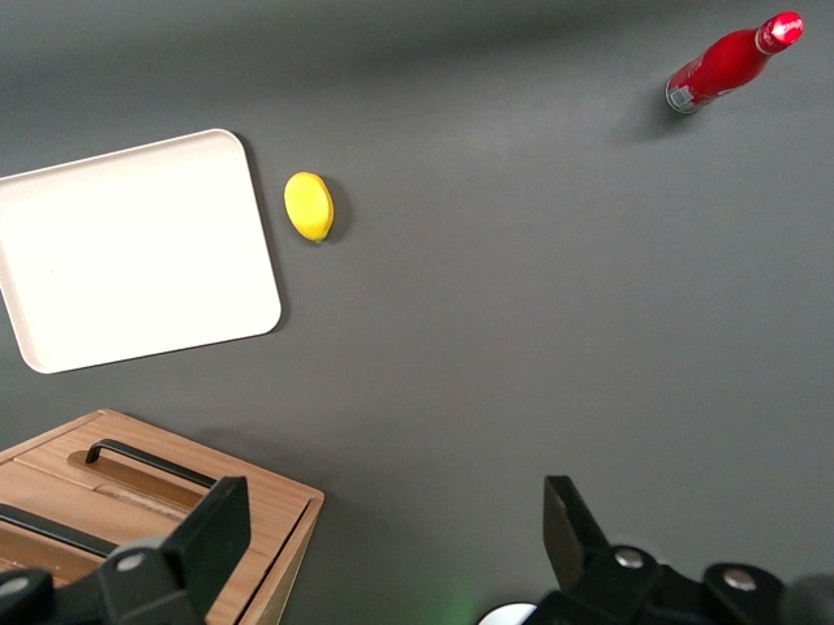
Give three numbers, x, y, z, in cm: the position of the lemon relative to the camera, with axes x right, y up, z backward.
-14.0, 13.7, -61.2
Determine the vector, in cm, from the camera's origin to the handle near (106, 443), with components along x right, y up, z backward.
-37.2, -15.3, -58.3
